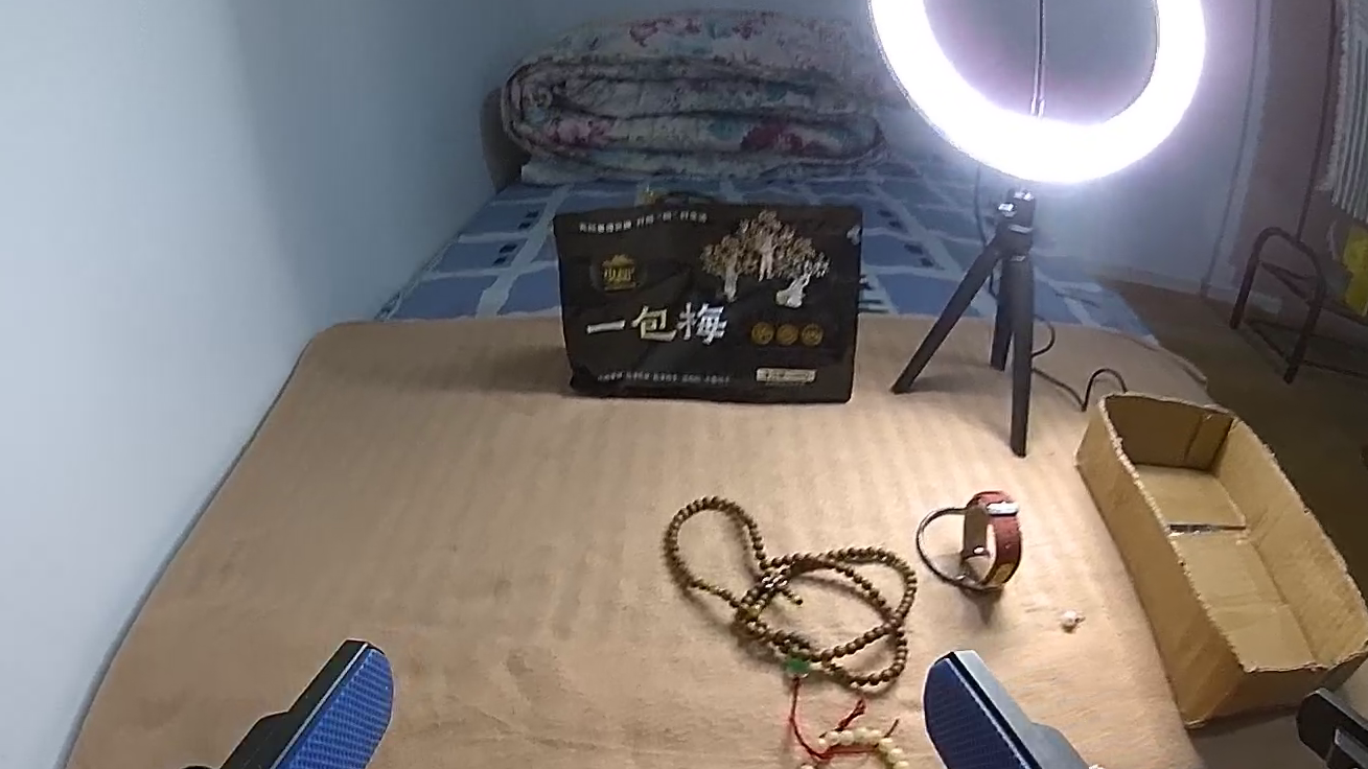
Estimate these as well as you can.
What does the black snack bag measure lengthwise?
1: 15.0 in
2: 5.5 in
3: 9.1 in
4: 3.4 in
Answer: 3
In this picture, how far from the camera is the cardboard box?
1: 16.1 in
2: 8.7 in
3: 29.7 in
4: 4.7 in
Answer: 1
